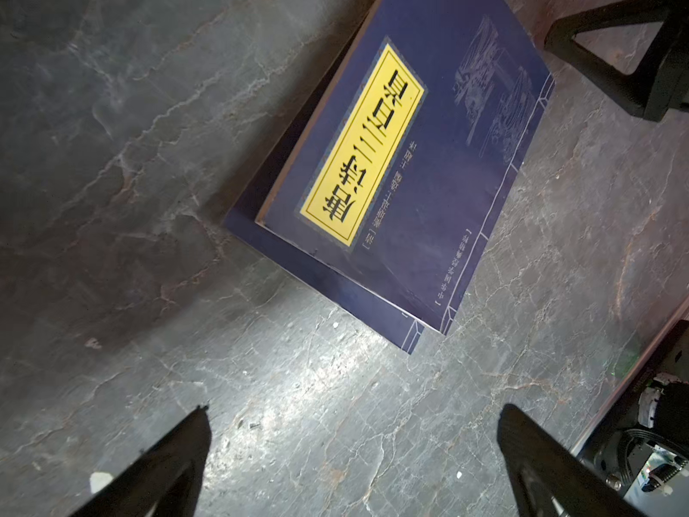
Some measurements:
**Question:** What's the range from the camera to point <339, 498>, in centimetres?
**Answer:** Approximately 17.8 centimetres.

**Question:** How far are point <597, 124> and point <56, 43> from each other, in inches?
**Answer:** Approximately 14.2 inches.

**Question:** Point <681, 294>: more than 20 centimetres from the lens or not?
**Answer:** Yes.

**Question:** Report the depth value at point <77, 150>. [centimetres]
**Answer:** Approximately 12.8 centimetres.

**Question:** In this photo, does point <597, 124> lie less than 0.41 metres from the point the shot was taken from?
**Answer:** Yes.

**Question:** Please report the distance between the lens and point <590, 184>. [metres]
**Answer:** Approximately 0.245 metres.

